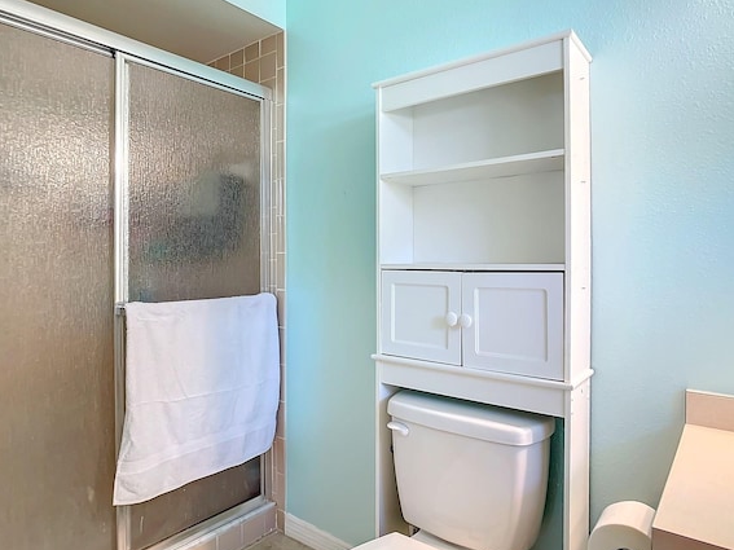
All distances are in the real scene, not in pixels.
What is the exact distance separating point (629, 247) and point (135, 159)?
1513 millimetres

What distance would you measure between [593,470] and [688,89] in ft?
3.23

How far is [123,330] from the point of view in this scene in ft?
5.05

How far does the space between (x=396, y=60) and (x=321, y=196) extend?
1.84 feet

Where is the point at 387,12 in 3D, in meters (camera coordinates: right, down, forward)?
(0.07, -0.92, 1.62)

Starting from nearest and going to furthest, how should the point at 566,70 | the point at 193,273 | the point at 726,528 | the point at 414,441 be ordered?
the point at 726,528, the point at 566,70, the point at 414,441, the point at 193,273

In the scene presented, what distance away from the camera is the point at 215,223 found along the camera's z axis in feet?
5.85

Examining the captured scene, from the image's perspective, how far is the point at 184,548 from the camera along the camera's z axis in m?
1.67

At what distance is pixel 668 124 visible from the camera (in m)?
1.11

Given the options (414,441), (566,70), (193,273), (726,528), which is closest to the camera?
(726,528)

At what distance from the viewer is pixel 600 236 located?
1206 mm

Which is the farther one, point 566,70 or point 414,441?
point 414,441

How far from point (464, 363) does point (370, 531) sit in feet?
2.84

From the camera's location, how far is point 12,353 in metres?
1.33

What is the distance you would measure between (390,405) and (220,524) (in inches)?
36.6

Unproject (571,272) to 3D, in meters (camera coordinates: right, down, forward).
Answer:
(0.48, -0.01, 1.08)

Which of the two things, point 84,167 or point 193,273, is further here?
point 193,273

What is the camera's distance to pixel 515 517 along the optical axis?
46.9 inches

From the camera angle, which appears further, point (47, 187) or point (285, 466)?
point (285, 466)

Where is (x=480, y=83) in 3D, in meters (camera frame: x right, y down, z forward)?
(0.30, -0.51, 1.21)

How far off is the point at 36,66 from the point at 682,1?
171 centimetres

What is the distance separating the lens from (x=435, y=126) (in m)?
1.51

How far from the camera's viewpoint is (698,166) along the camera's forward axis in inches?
42.2
